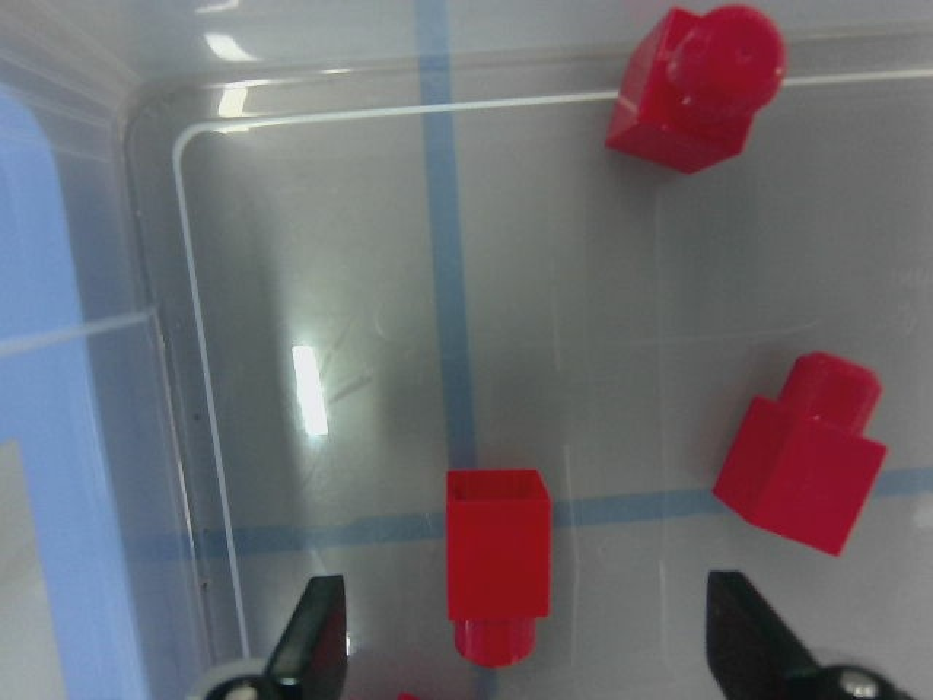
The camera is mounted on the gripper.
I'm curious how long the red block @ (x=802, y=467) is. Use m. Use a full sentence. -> The longest side of the red block @ (x=802, y=467) is approximately 0.057 meters.
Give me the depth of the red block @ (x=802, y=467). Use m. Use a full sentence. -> The red block @ (x=802, y=467) lies at roughly 0.198 meters from the camera.
